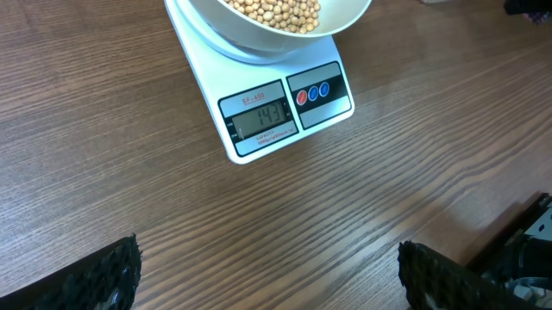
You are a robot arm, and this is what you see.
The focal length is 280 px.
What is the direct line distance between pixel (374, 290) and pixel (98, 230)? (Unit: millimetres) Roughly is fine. 284
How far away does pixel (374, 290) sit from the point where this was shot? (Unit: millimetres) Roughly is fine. 314
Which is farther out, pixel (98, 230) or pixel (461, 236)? pixel (461, 236)
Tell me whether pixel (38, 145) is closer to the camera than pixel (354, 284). yes
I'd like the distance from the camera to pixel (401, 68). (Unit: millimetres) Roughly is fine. 361
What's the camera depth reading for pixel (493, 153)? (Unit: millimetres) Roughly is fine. 418
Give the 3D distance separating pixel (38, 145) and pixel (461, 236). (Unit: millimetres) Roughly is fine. 478
